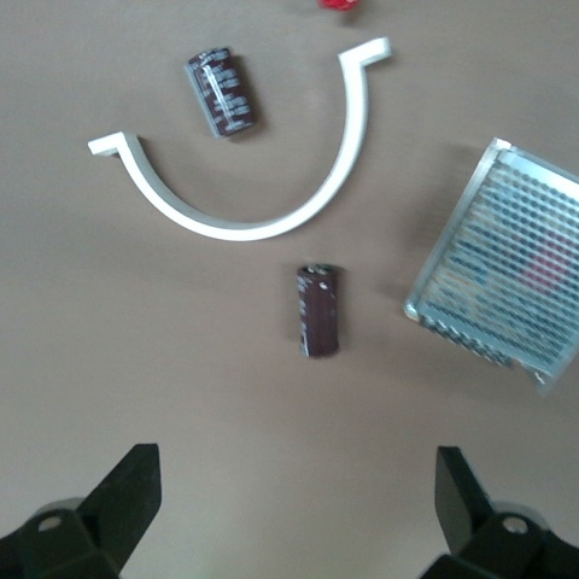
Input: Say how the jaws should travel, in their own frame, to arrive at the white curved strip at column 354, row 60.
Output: The gripper should go 2.6 centimetres right, 18.8 centimetres up and 12.2 centimetres forward.
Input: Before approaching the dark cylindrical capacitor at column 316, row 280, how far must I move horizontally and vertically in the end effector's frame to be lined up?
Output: You'd move 0.3 centimetres right and 5.8 centimetres up.
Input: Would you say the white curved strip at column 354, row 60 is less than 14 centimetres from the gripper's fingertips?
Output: Nope
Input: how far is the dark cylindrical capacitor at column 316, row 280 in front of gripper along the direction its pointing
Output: That'd be 15.9 centimetres.
